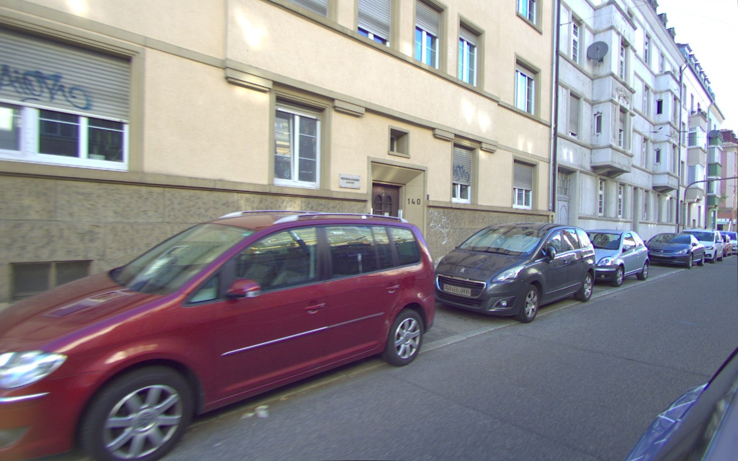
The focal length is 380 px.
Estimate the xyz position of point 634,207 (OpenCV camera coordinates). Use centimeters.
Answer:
(1617, -106, 2286)

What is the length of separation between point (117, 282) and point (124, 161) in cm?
372

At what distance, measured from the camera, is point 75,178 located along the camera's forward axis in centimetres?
541

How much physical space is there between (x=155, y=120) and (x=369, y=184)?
461cm

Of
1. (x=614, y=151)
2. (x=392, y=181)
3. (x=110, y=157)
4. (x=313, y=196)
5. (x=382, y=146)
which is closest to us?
(x=110, y=157)

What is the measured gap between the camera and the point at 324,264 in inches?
136

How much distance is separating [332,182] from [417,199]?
9.70 feet

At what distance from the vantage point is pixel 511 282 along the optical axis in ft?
19.6

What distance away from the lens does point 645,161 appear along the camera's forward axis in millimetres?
24165

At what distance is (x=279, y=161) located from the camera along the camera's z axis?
7.75 m

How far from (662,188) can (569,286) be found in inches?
1037

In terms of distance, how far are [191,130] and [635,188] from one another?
25387mm

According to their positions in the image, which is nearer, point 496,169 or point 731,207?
point 496,169

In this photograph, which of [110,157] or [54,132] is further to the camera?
[54,132]

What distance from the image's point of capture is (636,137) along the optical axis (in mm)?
22882

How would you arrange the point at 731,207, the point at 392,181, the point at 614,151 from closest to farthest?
the point at 392,181
the point at 614,151
the point at 731,207

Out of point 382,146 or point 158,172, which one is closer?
point 158,172

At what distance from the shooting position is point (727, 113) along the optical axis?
150 feet

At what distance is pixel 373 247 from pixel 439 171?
24.0 ft

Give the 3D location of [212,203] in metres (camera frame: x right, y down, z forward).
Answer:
(-2.64, -0.37, 6.65)

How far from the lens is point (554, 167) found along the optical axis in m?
15.5

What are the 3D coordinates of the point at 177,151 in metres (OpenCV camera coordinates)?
(-3.08, -1.19, 6.31)

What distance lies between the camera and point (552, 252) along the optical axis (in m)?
6.84
